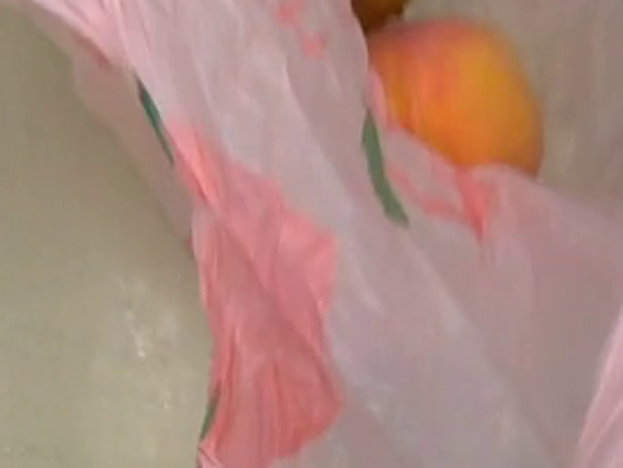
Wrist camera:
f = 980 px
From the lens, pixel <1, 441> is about 367 mm away.
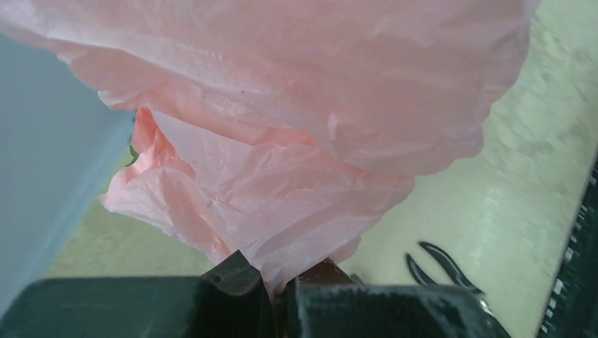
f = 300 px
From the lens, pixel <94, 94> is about 500 mm away.
